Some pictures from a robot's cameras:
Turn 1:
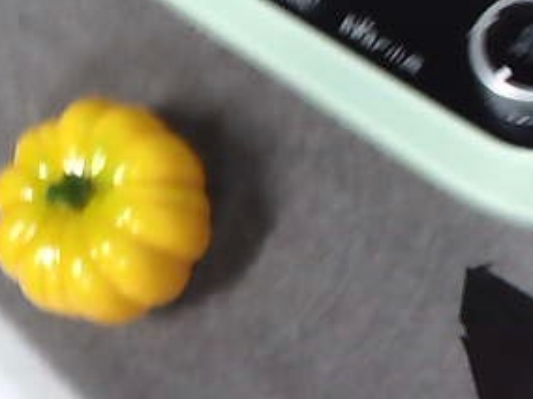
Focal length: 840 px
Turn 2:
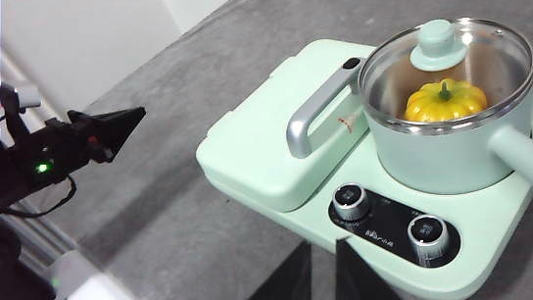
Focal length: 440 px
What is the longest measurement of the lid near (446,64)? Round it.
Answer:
0.15 meters
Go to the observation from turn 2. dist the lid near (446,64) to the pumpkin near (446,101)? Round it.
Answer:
0.06 meters
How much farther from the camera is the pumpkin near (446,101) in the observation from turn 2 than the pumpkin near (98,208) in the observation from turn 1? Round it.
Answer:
0.14 meters
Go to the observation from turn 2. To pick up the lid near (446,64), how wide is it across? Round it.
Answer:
0.10 meters
